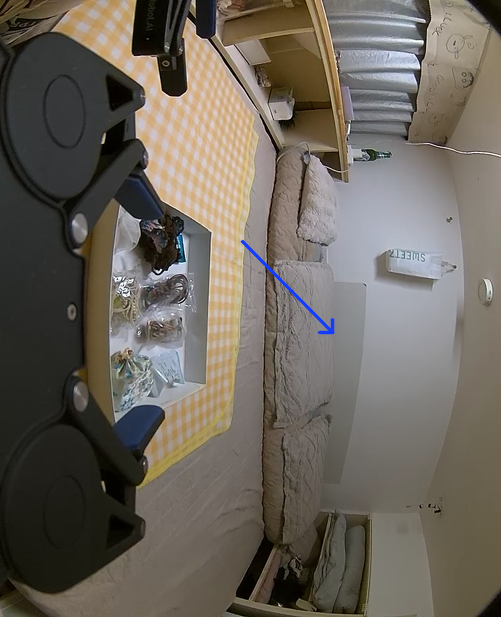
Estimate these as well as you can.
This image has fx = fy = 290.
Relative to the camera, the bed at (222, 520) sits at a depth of 79.0cm.
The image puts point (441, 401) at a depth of 120.8cm.
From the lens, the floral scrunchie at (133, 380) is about 37.0cm away.
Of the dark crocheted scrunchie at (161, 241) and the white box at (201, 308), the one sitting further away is the white box.
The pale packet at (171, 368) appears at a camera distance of 51.2cm.
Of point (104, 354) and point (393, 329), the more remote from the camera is point (393, 329).
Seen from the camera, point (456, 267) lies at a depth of 116.3cm.
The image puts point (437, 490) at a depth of 107.0cm.
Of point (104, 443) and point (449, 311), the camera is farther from point (449, 311).
